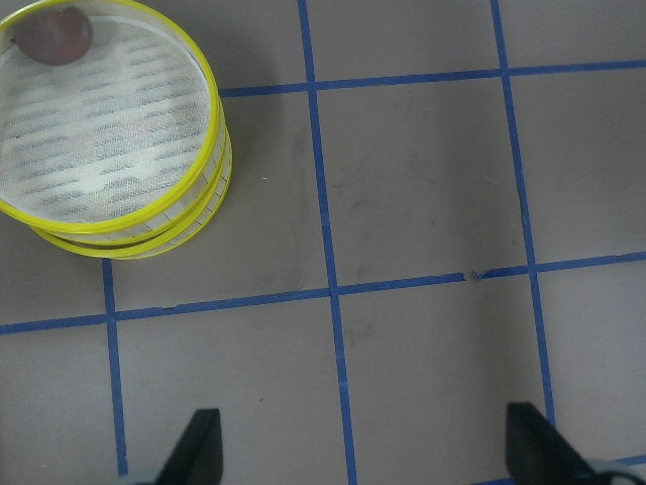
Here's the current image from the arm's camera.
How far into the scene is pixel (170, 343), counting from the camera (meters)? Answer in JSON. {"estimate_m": 0.508}
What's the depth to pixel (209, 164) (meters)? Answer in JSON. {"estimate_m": 0.412}
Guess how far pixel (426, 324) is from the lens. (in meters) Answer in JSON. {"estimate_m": 0.535}
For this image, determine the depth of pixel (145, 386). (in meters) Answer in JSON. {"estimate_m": 0.503}
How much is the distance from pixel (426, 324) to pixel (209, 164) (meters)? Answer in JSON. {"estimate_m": 0.299}
